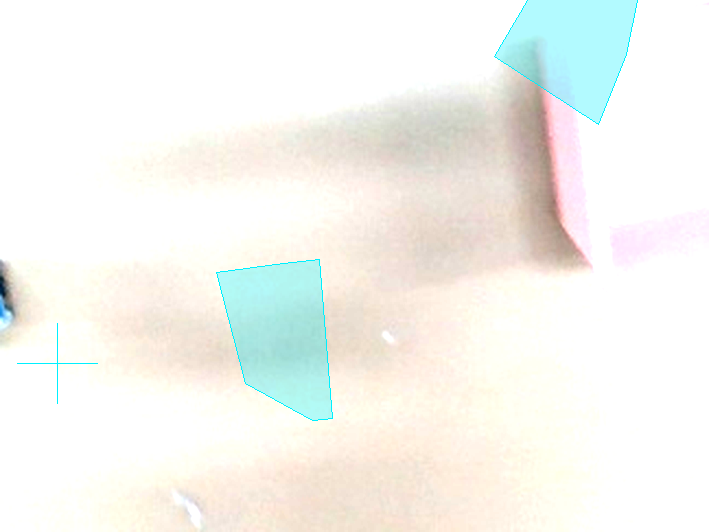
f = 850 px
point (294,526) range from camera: 45cm
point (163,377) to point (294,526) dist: 11cm
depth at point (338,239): 41cm
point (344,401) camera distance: 43cm
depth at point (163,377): 42cm
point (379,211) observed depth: 41cm
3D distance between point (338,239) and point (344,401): 9cm
